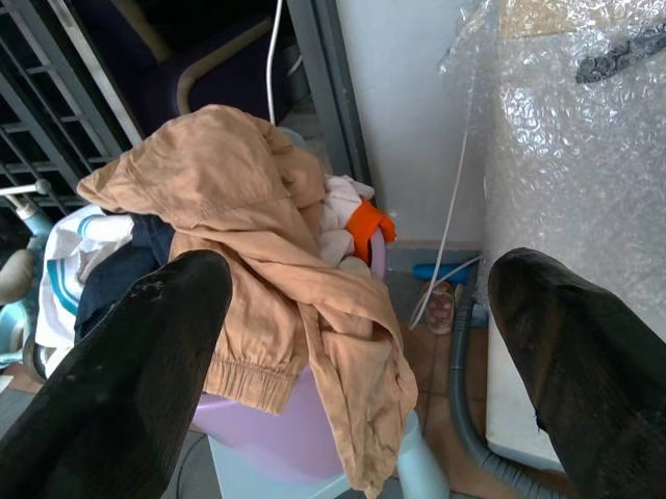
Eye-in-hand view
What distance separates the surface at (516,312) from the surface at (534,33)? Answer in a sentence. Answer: The real-world distance between the surface at (516,312) and the surface at (534,33) is approximately 0.295 m.
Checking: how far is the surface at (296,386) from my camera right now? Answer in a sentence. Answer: Relative to the camera, the surface at (296,386) sits at a depth of 0.429 m.
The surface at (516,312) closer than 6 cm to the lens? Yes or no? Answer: no
